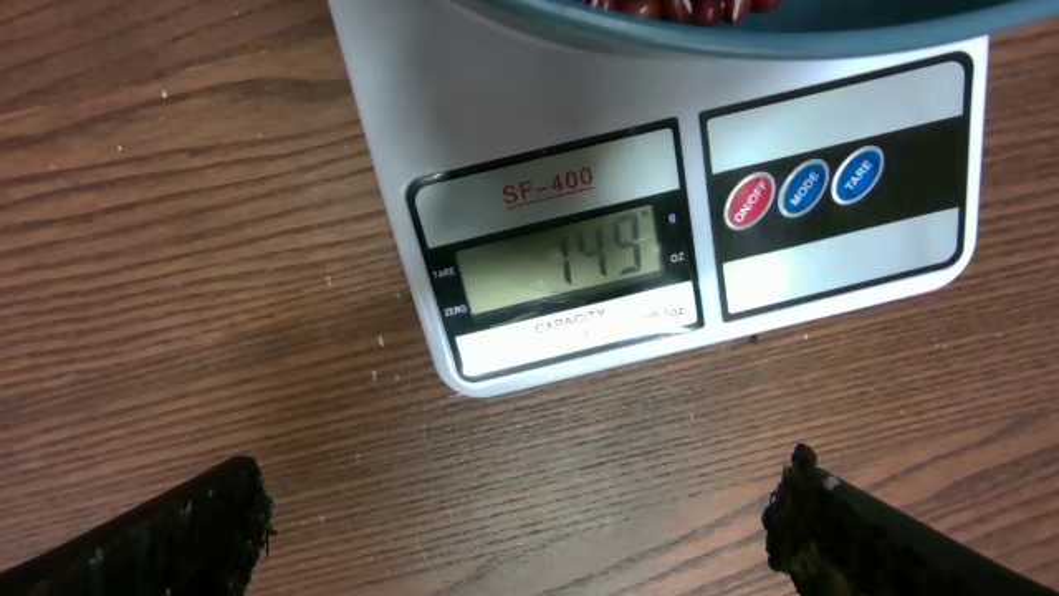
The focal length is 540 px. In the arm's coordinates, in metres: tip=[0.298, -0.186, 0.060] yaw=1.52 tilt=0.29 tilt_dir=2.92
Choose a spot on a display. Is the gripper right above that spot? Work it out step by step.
Display: pixel (571, 267)
Spot straight below the gripper: (517, 389)
Gap right in the image ≈ 0.014 m
Gap up in the image ≈ 0.034 m
Image right, in the arm's axes = (cos(yaw), sin(yaw)) = (cos(1.52), sin(1.52)) = (0.051, 0.999)
Image up, in the arm's axes = (-sin(yaw), cos(yaw)) = (-0.999, 0.051)
Move = gap right × image right + gap up × image up = 0.014 × (0.051, 0.999) + 0.034 × (-0.999, 0.051) = (-0.033, 0.016) m
Target = tip + move = (0.298, -0.186) + (-0.033, 0.016) = (0.265, -0.170) m
Distance to move = √((-0.033)² + 0.016²) = 0.037 m
Lined up (within 0.02 m)? 0.037 ≥ 0.02, so no
